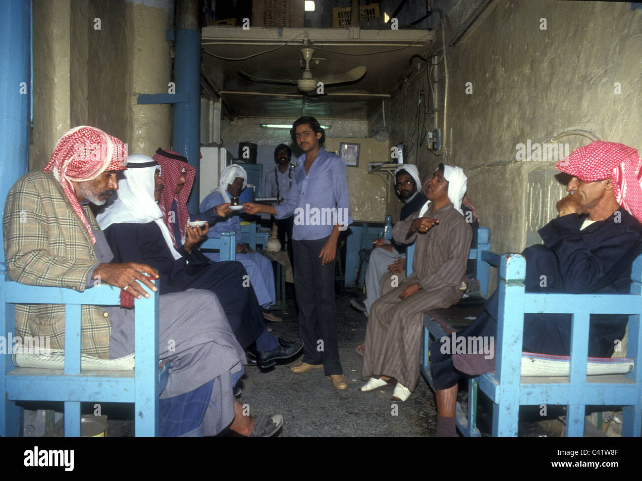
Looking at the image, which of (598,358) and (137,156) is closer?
(598,358)

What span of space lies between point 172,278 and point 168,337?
2.79ft

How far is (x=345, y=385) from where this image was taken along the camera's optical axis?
3098 millimetres

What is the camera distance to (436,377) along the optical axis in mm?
2164

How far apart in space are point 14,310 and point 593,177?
7.86ft

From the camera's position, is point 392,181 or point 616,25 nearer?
point 616,25

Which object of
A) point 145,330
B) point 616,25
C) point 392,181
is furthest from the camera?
point 392,181

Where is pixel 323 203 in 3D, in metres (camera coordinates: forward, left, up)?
(3.18, -0.02, 0.27)

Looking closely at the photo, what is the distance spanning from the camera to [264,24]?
18.0 feet

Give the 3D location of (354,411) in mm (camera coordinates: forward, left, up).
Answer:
(2758, -214, -1097)

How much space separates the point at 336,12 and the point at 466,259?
14.1ft

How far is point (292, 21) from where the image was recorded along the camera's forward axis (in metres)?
5.48

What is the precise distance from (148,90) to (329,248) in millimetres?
3213

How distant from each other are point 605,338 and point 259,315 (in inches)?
76.8

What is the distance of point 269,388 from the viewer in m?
3.11

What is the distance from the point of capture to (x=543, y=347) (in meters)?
1.79

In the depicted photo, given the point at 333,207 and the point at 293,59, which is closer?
the point at 333,207

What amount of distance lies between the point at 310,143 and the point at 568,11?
1747 millimetres

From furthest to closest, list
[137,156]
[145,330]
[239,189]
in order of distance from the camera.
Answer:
[239,189], [137,156], [145,330]

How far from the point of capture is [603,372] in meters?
1.69

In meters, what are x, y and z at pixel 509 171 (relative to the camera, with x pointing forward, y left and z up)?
(3.20, -1.40, 0.51)

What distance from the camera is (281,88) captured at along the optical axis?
7.49 meters

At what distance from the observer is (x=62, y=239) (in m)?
1.79
